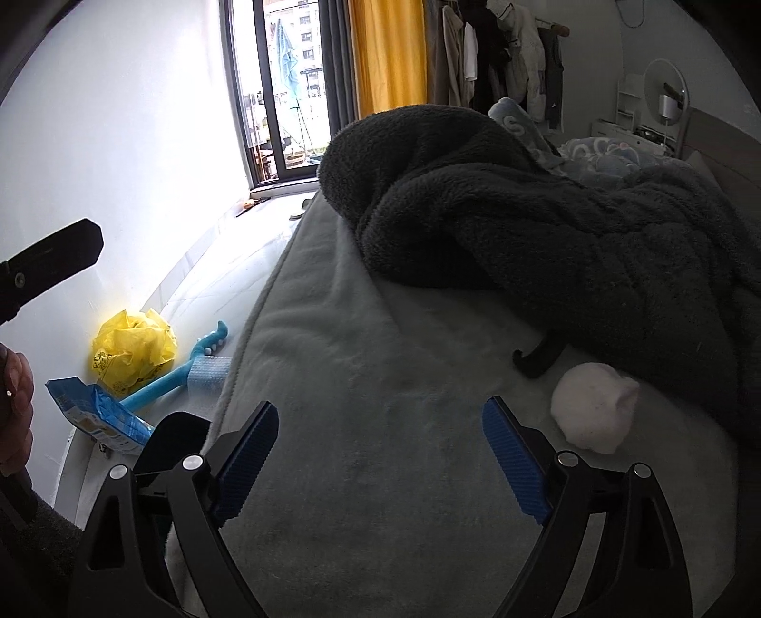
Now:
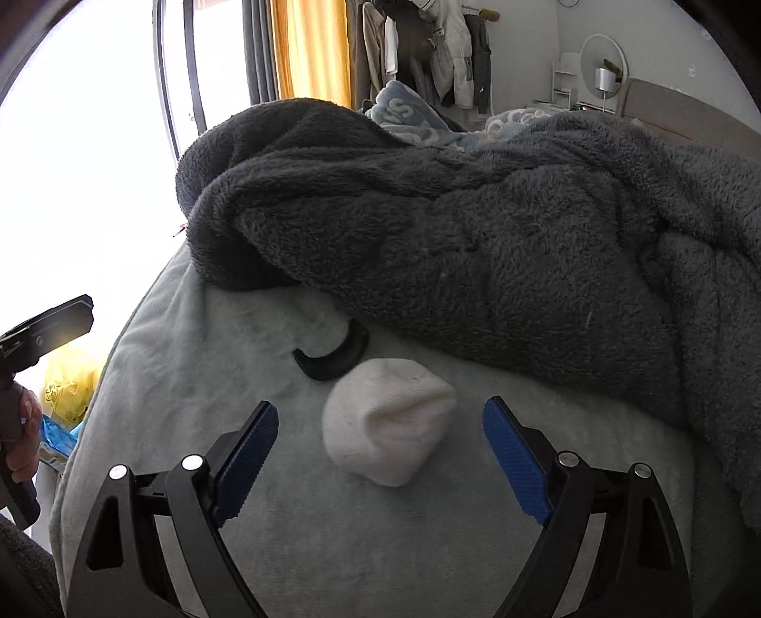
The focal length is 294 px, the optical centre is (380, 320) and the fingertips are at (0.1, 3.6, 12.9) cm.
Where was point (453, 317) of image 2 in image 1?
[624, 336]
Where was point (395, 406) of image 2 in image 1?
[625, 395]
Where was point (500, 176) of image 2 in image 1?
[639, 225]
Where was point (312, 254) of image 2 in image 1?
[536, 270]
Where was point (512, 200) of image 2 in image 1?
[650, 249]
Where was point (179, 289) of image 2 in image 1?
[340, 275]
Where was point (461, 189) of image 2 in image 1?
[615, 232]
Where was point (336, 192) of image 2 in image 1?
[545, 219]
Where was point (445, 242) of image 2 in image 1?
[620, 278]
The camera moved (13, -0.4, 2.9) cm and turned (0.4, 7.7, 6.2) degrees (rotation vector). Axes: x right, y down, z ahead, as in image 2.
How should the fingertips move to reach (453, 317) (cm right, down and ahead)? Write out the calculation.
Same point in image 1: (624, 336)
Lens distortion: too large to triangulate
Depth ≈ 17.4 cm
Right of the camera = (x − centre x) × depth / focal length = (453 − 380) × 17.4 / 294 = 4.3 cm
Down from the camera = (y − centre y) × depth / focal length = (317 − 320) × 17.4 / 294 = -0.2 cm
From the fingertips = (right, down, depth) − fingertips = (4.3, -0.2, 17.4) − (0.1, 3.6, 12.9) = (4.2, -3.8, 4.5) cm
Is that point where the fingertips would close? no
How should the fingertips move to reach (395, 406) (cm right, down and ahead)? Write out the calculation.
Same point in image 1: (625, 395)
Lens distortion: too large to triangulate
Depth ≈ 11.8 cm
Right of the camera = (x − centre x) × depth / focal length = (395 − 380) × 11.8 / 294 = 0.6 cm
Down from the camera = (y − centre y) × depth / focal length = (406 − 320) × 11.8 / 294 = 3.5 cm
From the fingertips = (right, down, depth) − fingertips = (0.6, 3.5, 11.8) − (0.1, 3.6, 12.9) = (0.5, -0.1, -1.1) cm
Is that point where the fingertips would close? yes
